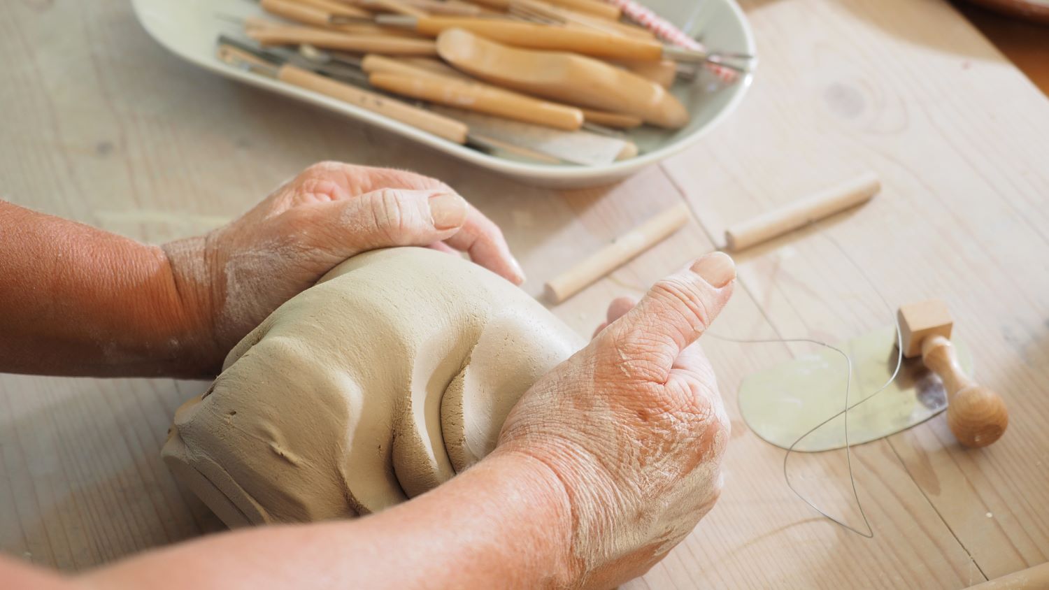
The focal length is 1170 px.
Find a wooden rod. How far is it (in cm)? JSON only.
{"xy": [801, 212], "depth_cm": 68.5}
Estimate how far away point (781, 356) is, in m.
0.639
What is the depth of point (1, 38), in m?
0.811
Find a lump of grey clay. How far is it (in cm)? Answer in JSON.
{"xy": [364, 389], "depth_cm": 49.9}
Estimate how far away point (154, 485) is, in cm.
59.4
